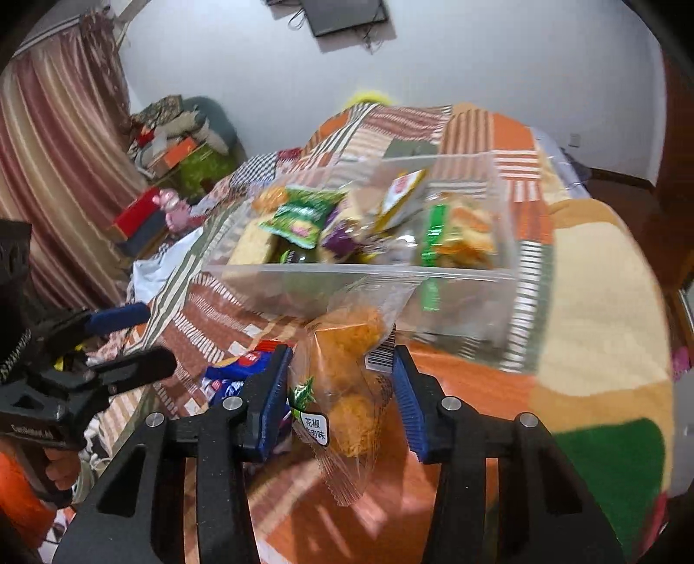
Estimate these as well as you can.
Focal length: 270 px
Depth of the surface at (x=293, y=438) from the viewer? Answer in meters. about 0.160 meters
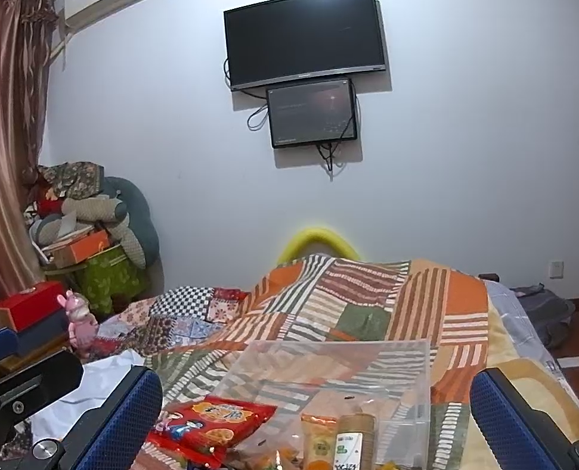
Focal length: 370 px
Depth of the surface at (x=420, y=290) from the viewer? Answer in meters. about 0.844 meters
